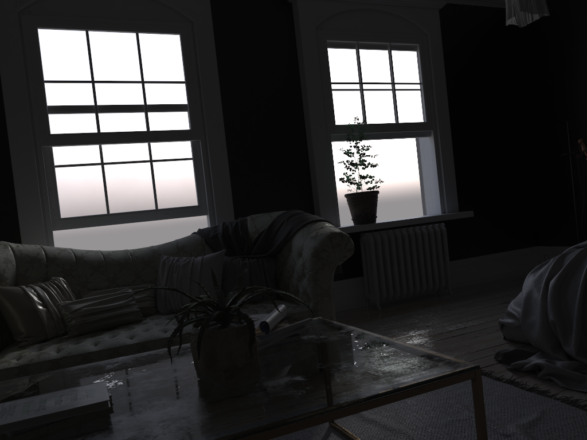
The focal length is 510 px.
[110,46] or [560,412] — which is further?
[110,46]

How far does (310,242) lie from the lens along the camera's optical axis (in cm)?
369

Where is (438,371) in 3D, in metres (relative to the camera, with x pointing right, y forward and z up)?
(0.44, 1.56, -0.43)

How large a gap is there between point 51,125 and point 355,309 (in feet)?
11.3

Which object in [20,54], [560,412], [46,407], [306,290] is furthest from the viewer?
[20,54]

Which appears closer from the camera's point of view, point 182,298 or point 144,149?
point 182,298

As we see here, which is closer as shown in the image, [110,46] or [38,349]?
[38,349]

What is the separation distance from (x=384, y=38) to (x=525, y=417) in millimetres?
4472

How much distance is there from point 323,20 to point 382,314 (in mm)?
3129

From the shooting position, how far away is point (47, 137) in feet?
14.1

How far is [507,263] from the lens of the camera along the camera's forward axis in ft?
21.3

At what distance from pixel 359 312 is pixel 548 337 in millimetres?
2369

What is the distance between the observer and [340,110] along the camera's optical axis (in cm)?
549

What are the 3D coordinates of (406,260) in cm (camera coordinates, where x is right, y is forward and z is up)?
(122, 547, -33)

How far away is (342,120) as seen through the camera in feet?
18.0

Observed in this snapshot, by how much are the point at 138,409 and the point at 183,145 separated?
3650 mm

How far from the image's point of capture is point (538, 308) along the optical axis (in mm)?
3245

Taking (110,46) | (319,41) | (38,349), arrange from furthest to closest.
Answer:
(319,41), (110,46), (38,349)

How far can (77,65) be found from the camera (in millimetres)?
4435

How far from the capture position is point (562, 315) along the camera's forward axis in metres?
3.12

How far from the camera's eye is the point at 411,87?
5.87 metres

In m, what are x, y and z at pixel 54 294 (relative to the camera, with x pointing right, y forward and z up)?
(-1.64, 3.49, -0.44)

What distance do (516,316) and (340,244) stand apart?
50.4 inches
